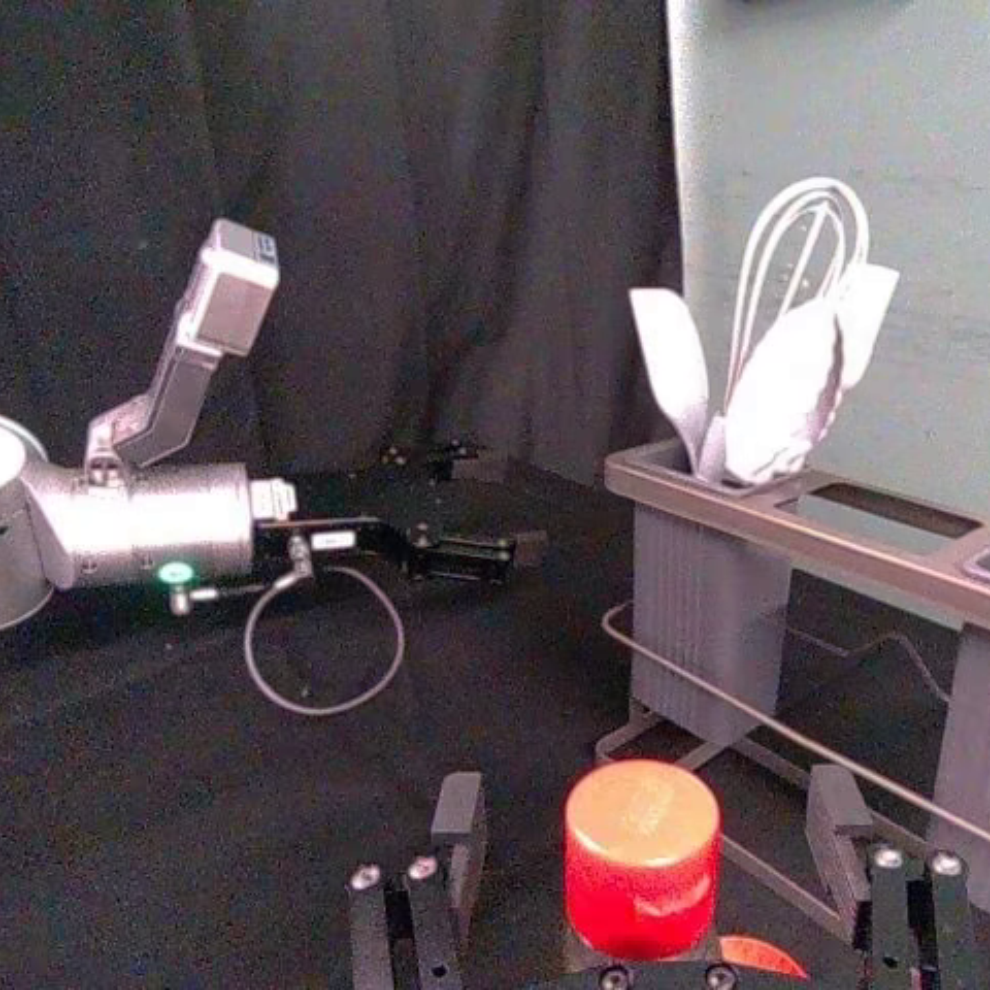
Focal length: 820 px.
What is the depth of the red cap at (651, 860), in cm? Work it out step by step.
Physical size ≈ 2.8 cm
Endpoints: (566, 860), (716, 860)
Size in the image = 716 - 566 = 150 px
Depth = focal length * physical size / size in the image = 820 * 2.8 / 150 = 15.3 cm
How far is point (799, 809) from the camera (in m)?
0.383
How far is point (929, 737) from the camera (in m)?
0.436
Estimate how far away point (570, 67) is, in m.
0.896
